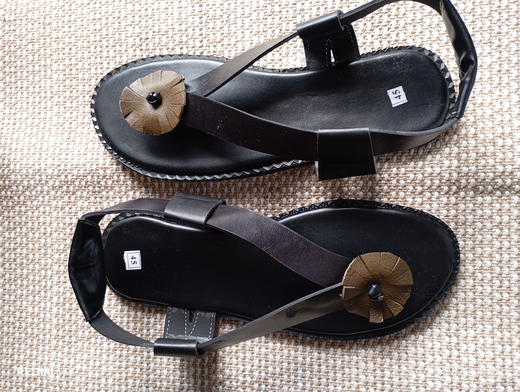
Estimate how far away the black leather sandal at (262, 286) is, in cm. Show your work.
Endpoints: (68, 271), (451, 286)
Actual size ≈ 30.1 cm
Size in pixels = √((451 - 68)² + (286 - 271)²) = 383 px
Focal length ≈ 420 px
Depth = focal length · actual size / size in pixels = 420 · 30.1 / 383 = 33.0 cm
